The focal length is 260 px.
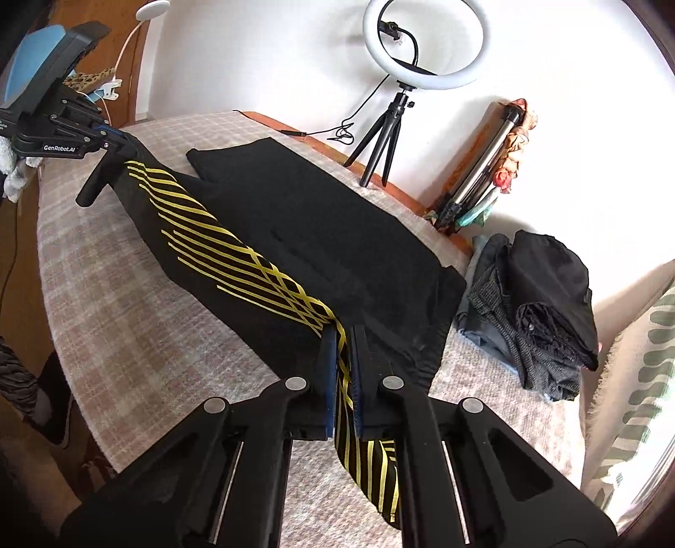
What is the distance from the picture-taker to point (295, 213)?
327 mm

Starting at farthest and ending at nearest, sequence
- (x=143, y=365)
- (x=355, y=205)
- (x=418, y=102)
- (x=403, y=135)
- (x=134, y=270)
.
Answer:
(x=403, y=135) > (x=418, y=102) > (x=355, y=205) > (x=134, y=270) > (x=143, y=365)

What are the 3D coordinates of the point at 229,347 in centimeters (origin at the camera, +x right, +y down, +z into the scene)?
(-8.8, 6.5, 19.3)

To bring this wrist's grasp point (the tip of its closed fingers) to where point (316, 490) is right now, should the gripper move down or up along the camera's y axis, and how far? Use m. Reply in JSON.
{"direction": "down", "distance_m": 0.124}

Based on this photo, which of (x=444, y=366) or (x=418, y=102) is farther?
(x=418, y=102)

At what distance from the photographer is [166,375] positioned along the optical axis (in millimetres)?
153

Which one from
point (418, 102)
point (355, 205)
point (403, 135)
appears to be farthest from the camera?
point (403, 135)

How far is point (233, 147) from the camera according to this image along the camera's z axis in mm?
420

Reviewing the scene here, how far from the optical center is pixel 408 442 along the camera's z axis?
0.165 feet

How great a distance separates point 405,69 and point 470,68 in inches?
4.64

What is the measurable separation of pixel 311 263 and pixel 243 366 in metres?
0.125

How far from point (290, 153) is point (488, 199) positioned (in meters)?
0.378

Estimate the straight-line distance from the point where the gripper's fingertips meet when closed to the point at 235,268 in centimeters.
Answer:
7.0

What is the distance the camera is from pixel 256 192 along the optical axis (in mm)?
332

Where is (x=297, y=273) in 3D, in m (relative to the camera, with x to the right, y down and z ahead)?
(-0.040, 0.006, 0.256)

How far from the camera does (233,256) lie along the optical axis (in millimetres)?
136

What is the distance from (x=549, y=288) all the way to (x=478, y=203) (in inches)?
7.94

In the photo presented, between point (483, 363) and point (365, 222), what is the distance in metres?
0.256

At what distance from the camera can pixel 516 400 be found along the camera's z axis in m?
0.255

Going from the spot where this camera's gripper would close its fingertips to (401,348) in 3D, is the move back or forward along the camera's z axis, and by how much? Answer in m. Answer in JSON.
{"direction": "forward", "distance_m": 0.104}

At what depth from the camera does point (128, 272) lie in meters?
0.190

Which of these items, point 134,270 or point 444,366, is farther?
point 444,366

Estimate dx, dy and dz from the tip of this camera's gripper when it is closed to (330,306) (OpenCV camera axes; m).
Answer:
(-0.007, 0.000, 0.117)

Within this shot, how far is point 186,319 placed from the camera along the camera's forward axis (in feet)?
0.629

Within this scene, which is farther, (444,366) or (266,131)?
(266,131)

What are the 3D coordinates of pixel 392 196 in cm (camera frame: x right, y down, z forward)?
(11.3, -14.7, 51.8)

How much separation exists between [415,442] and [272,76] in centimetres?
84.3
